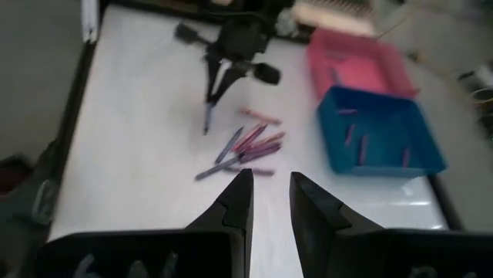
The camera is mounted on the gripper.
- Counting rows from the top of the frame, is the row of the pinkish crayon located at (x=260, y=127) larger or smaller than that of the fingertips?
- The row number is smaller for the pinkish crayon located at (x=260, y=127).
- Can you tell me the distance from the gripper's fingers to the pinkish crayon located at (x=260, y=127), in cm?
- The pinkish crayon located at (x=260, y=127) is 39.6 cm away.
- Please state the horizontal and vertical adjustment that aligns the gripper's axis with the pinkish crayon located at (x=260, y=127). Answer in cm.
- To center the pinkish crayon located at (x=260, y=127) on the tool axis, the gripper moves 1.2 cm right and 9.7 cm down.
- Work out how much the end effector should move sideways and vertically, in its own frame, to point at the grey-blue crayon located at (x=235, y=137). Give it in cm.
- The sideways and vertical offset from the gripper's axis to the grey-blue crayon located at (x=235, y=137) is 3.7 cm left and 10.6 cm down.
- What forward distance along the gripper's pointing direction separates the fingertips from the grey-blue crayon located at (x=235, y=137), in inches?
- Looks like 13.6 in.
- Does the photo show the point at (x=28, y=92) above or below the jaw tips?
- In the photo, the point at (x=28, y=92) is above the jaw tips.
